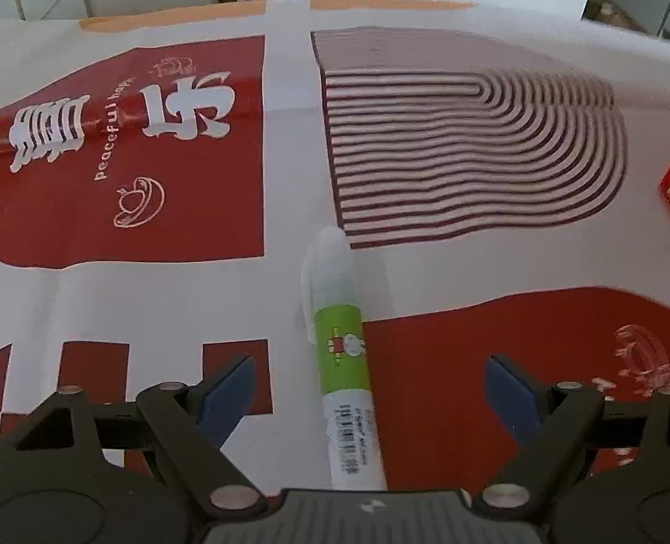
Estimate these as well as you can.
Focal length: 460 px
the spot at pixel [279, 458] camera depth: 17 centimetres
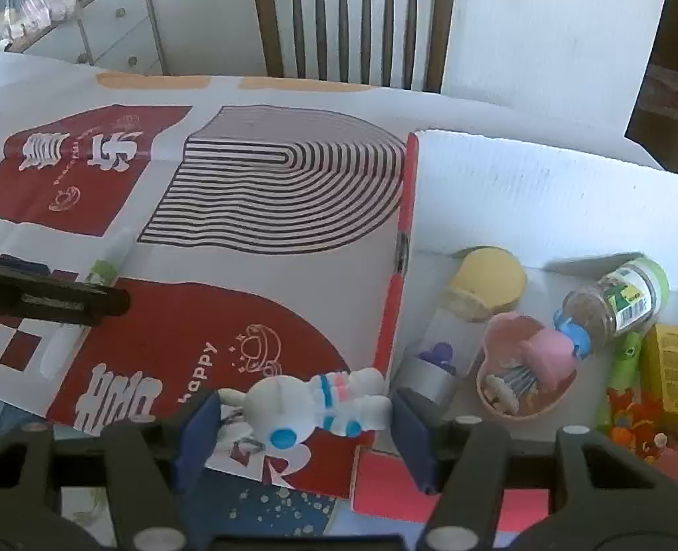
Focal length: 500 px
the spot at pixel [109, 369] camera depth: 32 centimetres
